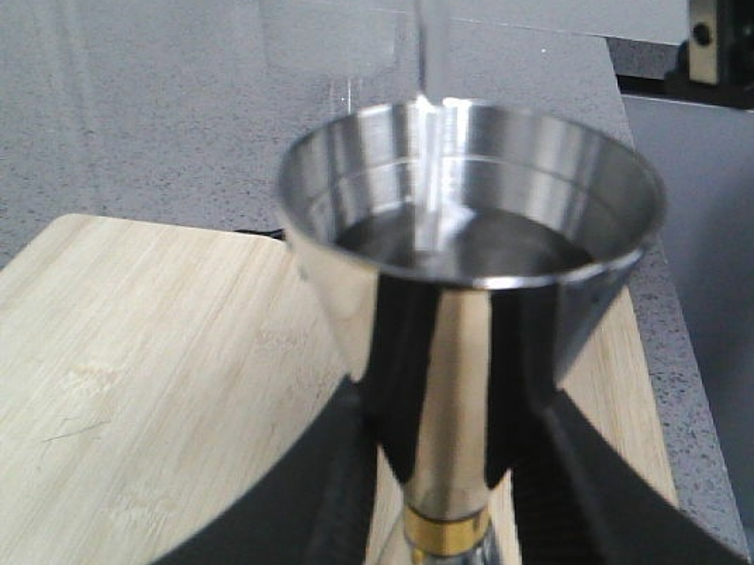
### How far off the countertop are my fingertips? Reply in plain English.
The drop is 12.7 centimeters.

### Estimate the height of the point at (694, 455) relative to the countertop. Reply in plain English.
It's 0.0 centimeters up.

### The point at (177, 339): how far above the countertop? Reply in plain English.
It's 1.8 centimeters up.

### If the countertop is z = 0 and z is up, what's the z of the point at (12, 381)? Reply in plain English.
Its height is 1.8 centimeters.

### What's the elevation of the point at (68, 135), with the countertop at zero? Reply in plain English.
Its height is 0.0 centimeters.

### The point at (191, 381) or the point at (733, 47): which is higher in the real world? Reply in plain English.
The point at (733, 47) is higher.

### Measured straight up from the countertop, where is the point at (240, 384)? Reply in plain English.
Its height is 1.8 centimeters.

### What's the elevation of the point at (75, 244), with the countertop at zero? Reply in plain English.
Its height is 1.9 centimeters.

